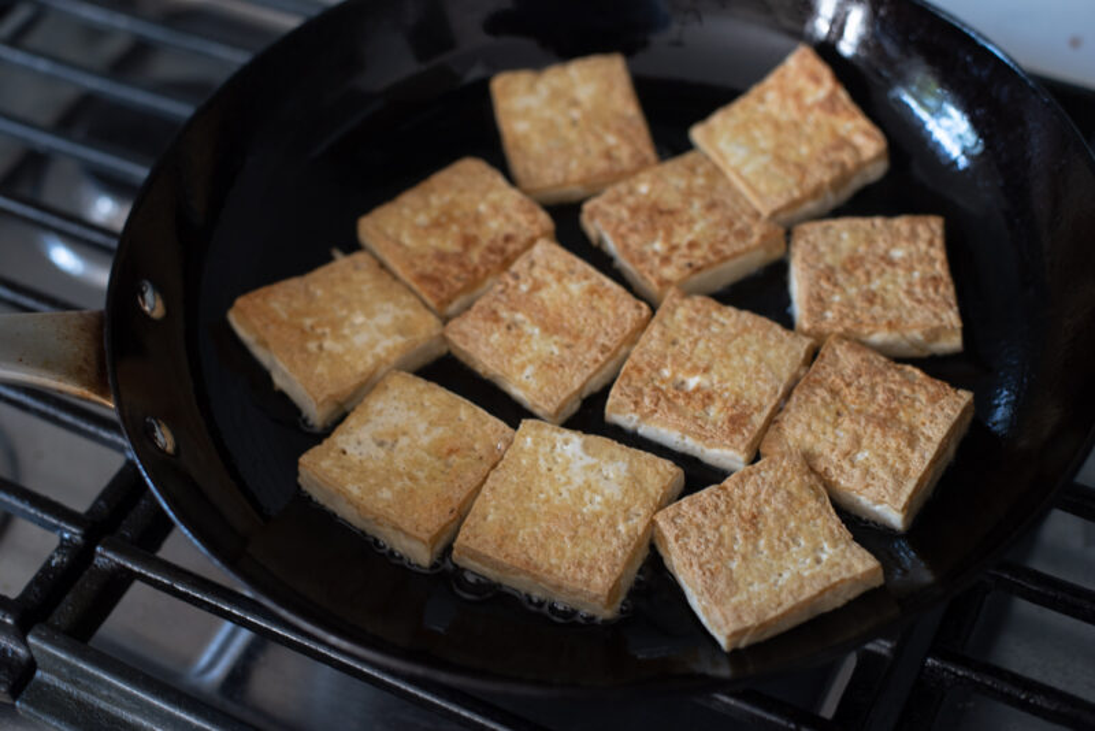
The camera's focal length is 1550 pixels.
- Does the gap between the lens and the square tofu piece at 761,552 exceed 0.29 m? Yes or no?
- Yes
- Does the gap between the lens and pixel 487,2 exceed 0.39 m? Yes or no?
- Yes
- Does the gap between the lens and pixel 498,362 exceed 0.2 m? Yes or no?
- Yes
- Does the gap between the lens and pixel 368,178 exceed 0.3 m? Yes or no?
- Yes
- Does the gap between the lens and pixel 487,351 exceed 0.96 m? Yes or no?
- No
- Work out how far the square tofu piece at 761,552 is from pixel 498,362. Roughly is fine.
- 10 cm
